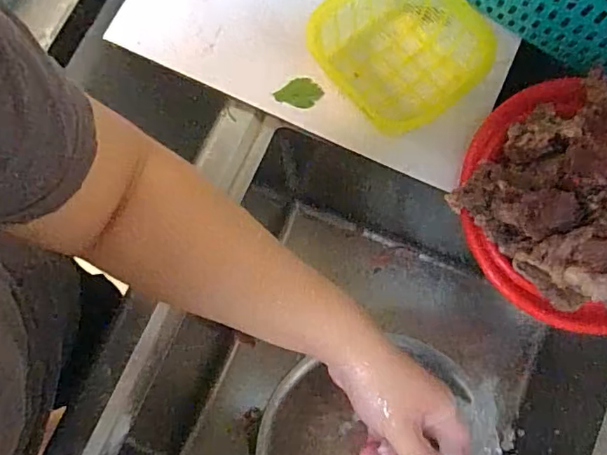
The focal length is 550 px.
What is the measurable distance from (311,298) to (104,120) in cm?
18.9

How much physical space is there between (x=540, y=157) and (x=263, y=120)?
0.311 meters

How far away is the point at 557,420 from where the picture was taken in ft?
2.404

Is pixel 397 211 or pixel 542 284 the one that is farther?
pixel 397 211

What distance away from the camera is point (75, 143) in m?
0.329

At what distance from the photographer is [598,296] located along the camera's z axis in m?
0.517

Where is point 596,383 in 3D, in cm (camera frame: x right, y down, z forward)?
(41.0, 21.9, 73.2)

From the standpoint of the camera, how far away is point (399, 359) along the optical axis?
414 millimetres

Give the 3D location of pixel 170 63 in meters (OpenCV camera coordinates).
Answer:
(-0.152, -0.187, 0.659)

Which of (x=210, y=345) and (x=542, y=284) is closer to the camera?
(x=542, y=284)

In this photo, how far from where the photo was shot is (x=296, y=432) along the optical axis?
0.733 metres

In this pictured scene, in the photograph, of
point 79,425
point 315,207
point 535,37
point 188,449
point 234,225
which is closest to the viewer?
point 234,225

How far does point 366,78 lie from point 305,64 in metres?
0.072

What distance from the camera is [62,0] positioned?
2.200 ft

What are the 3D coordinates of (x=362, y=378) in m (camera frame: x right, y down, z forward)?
(0.045, 0.115, 0.408)

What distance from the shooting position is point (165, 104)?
0.677 meters

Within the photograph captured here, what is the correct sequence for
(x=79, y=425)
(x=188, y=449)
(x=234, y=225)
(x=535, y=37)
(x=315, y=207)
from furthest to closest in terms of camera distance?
(x=315, y=207), (x=188, y=449), (x=535, y=37), (x=79, y=425), (x=234, y=225)

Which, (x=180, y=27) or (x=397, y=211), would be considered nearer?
(x=180, y=27)

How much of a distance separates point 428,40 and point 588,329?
375 millimetres

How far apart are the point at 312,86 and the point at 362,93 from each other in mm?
57

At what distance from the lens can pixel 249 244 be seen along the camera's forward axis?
1.360 ft

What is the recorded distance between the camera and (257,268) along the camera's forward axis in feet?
1.336

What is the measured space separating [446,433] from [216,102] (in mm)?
446
